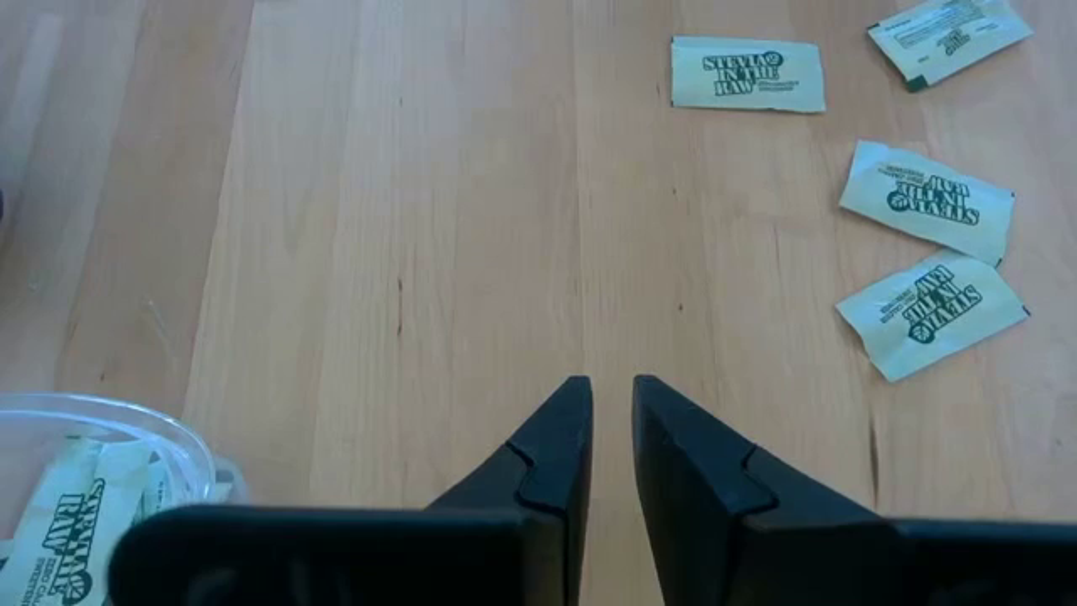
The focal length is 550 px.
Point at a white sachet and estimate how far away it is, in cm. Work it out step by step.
Pixel: (734, 73)
Edges: (672, 71), (823, 77)
Size in pixels = √((823 - 672)² + (77 - 71)²) = 151 px
Physical size ≈ 6.3 cm
Depth = focal length · physical size / size in pixels = 550 · 6.3 / 151 = 22.9 cm
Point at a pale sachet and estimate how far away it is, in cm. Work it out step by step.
Pixel: (944, 303)
Edges: (911, 267), (953, 352)
Size in pixels = √((953 - 911)² + (352 - 267)²) = 95 px
Physical size ≈ 3.3 cm
Depth = focal length · physical size / size in pixels = 550 · 3.3 / 95 = 19.1 cm
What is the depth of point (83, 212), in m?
0.210
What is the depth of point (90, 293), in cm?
20.1
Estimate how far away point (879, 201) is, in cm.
20.9
